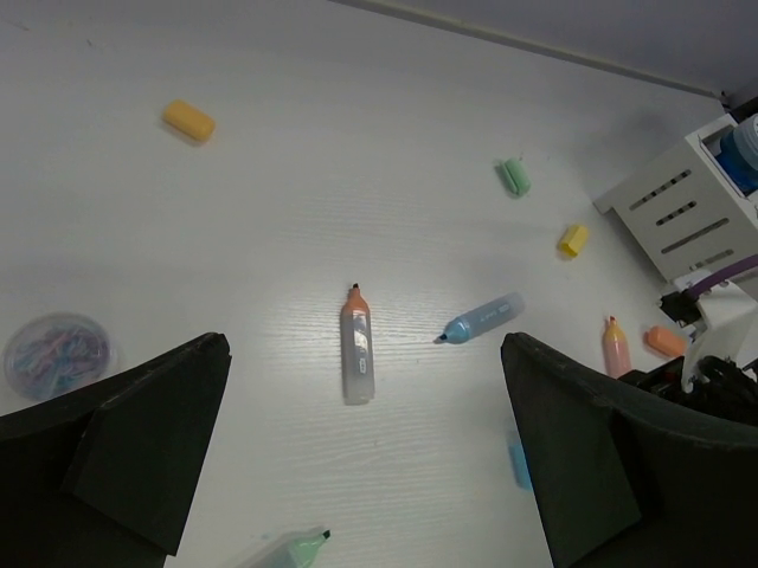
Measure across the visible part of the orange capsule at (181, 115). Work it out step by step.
Actual size ≈ 4.4 cm
Edge pixels: (166, 106), (210, 134)
Apparent size = sqrt((210 - 166)^2 + (134 - 106)^2) = 52 px
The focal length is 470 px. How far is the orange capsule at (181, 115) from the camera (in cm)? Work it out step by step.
Distance = focal length * actual size / apparent size = 470 * 4.4 / 52 = 39.8 cm
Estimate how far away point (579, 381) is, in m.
0.098
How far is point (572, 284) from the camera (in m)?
0.511
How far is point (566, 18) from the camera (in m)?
0.649
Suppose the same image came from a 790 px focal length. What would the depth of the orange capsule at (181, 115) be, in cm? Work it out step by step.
Distance = focal length * actual size / apparent size = 790 * 4.4 / 52 = 66.8 cm
